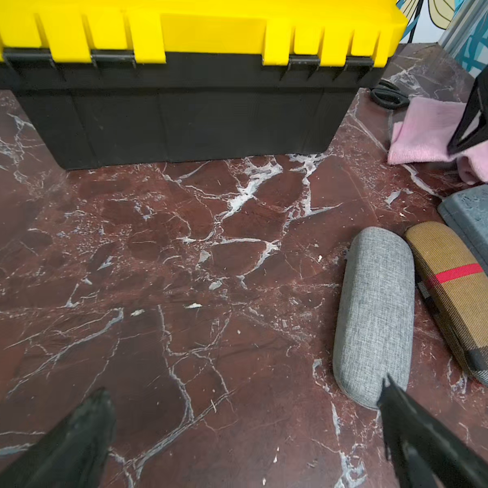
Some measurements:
Horizontally speaking, does the grey eyeglass case at 373,338 need to move left or right to be in the middle of the image?
Left
Is the grey eyeglass case at 373,338 narrow enough to fit between gripper fingers opened all the way to 2.8 centimeters? Return a boolean.
False
